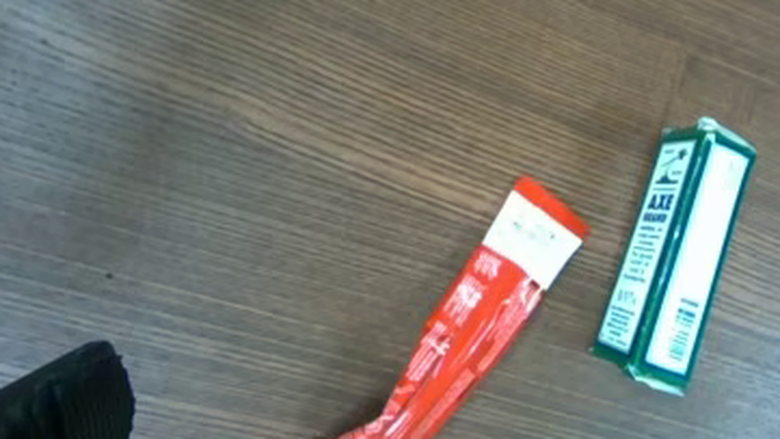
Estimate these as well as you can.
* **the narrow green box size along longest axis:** 98 mm.
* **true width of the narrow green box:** 35 mm.
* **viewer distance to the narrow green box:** 252 mm.
